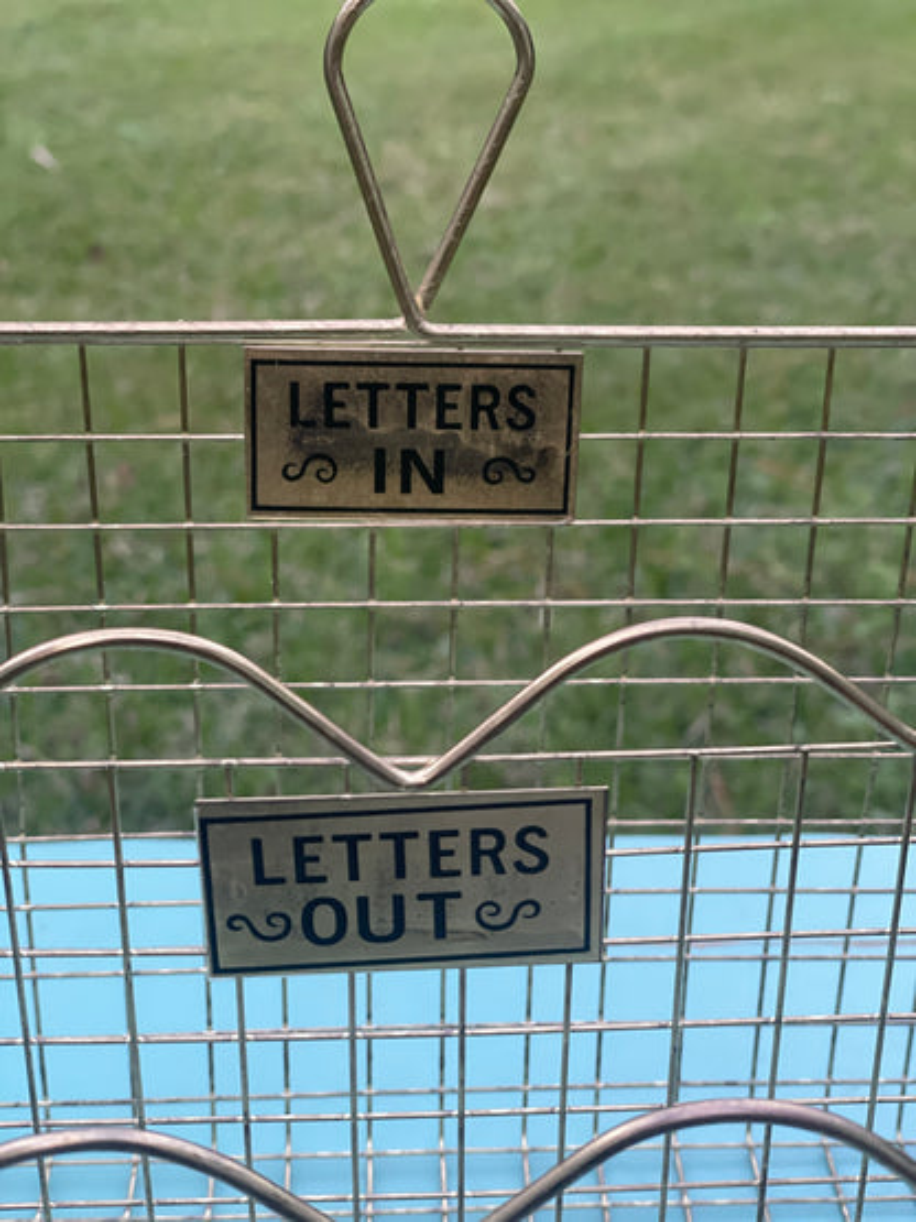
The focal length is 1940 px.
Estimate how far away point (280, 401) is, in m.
0.273
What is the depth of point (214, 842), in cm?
24.5
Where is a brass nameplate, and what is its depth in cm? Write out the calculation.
Location: (399, 881)
Edge pixels: (205, 886), (602, 873)
Apparent size = sqrt((602 - 205)^2 + (886 - 873)^2) = 397 px
Actual size: about 5.1 cm
Depth = focal length * actual size / apparent size = 1940 * 5.1 / 397 = 24.9 cm
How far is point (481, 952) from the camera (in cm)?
25.5
